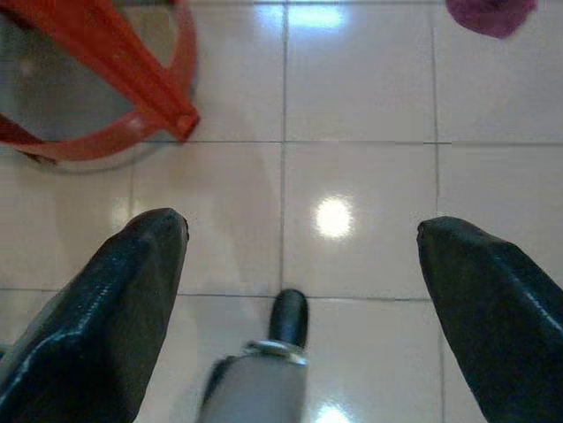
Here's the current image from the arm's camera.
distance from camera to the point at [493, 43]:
25.8 inches
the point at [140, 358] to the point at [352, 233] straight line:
23.2 inches
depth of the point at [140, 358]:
2.8 inches
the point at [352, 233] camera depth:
25.2 inches
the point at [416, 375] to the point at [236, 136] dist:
20.7 inches
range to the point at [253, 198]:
25.8 inches
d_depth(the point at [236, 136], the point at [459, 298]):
23.1 inches
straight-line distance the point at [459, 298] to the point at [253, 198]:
23.0 inches
